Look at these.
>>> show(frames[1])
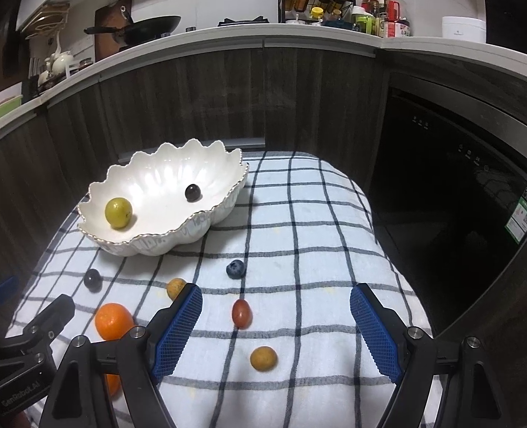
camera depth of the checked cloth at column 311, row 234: 0.299 m
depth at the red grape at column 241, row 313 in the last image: 0.201 m
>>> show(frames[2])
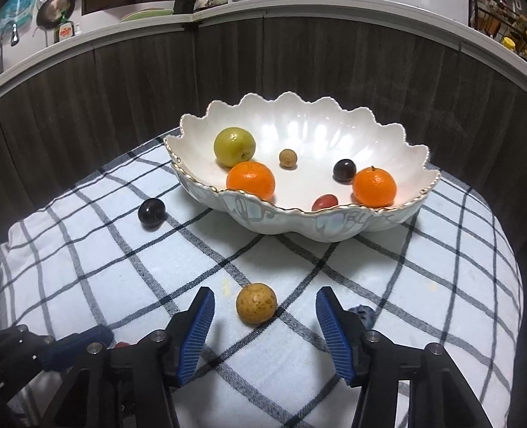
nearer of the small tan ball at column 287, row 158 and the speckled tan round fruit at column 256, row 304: the speckled tan round fruit
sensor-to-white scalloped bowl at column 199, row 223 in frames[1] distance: 0.248 m
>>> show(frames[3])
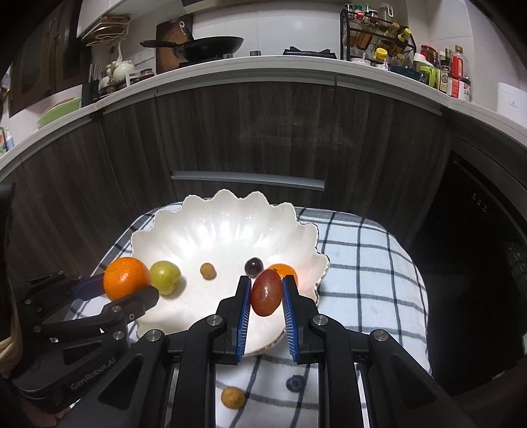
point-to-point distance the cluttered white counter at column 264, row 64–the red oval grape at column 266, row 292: 0.557 m
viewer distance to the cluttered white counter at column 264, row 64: 0.409 m
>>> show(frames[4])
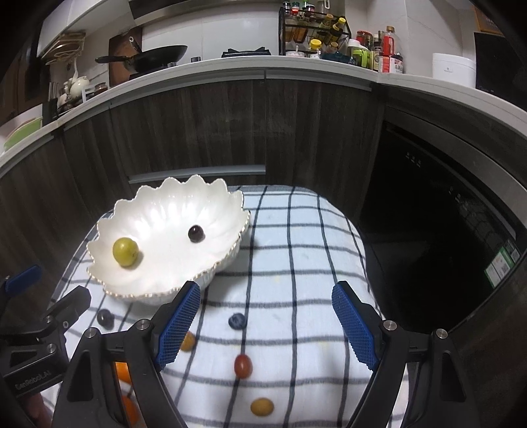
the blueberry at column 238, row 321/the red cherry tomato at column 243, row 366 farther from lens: the blueberry
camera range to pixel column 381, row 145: 0.574 m
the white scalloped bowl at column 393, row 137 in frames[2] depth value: 0.258 m
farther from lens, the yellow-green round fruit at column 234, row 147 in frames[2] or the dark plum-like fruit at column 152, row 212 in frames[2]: the yellow-green round fruit
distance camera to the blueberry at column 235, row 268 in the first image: 0.248 m
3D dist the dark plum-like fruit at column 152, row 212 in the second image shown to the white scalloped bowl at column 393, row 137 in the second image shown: 0.299 m
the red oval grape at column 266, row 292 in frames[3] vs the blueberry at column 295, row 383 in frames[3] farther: the blueberry
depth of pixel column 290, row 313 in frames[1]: 0.211 m
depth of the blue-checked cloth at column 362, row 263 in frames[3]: 0.309 m
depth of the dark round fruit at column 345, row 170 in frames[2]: 0.244 m
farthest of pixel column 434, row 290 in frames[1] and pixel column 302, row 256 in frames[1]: pixel column 434, row 290 in frames[1]
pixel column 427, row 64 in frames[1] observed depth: 0.357 m
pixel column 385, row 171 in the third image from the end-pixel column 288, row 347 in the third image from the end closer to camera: pixel column 288, row 347 in the third image from the end
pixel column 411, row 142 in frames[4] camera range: 0.416 m
